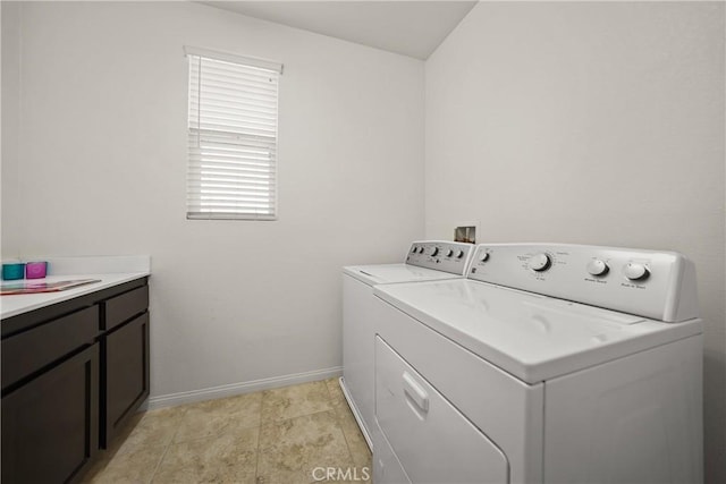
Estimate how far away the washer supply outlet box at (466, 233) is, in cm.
168.9
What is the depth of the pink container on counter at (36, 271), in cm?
129.1
